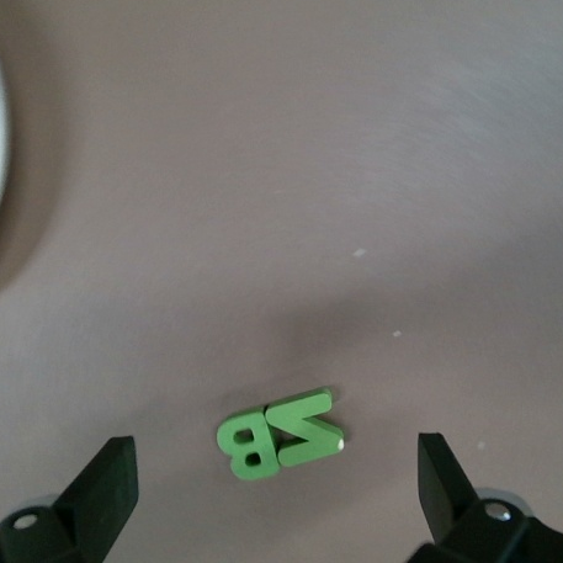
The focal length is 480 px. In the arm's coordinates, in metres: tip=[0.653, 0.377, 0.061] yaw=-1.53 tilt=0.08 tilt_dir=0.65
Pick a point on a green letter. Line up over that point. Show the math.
Green letter: pixel (320, 440)
Where the gripper would land: (290, 387)
Gap right in the picture ≈ 0.014 m
Gap up in the picture ≈ -0.023 m
Picture right, in the arm's axes = (cos(yaw), sin(yaw)) = (cos(-1.53), sin(-1.53)) = (0.041, -0.999)
Picture up, in the arm's axes = (-sin(yaw), cos(yaw)) = (0.999, 0.041)
Move = gap right × picture right + gap up × picture up = 0.014 × (0.041, -0.999) + (-0.023) × (0.999, 0.041) = (-0.022, -0.015) m
New position = tip + move = (0.653, 0.377) + (-0.022, -0.015) = (0.631, 0.362) m
Length of the move = √((-0.022)² + (-0.015)²) = 0.027 m
Lined up before the move (within 0.02 m)? 0.027 ≥ 0.02, so no
